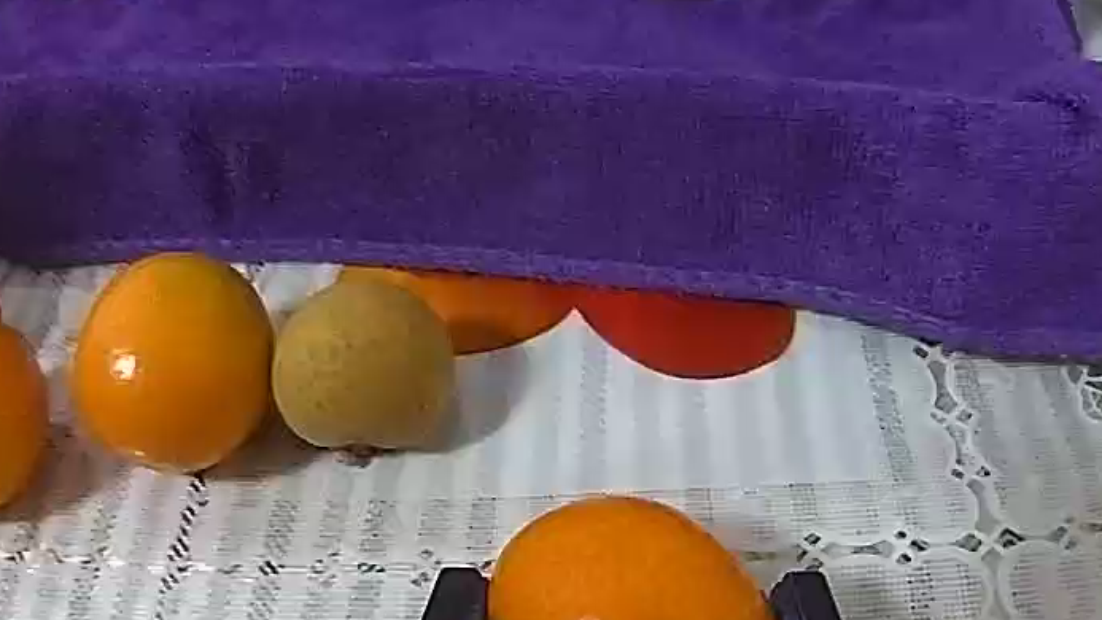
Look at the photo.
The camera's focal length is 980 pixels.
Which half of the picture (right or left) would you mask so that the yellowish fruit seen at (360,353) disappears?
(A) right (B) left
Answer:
B
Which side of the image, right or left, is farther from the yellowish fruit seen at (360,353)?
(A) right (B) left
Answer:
A
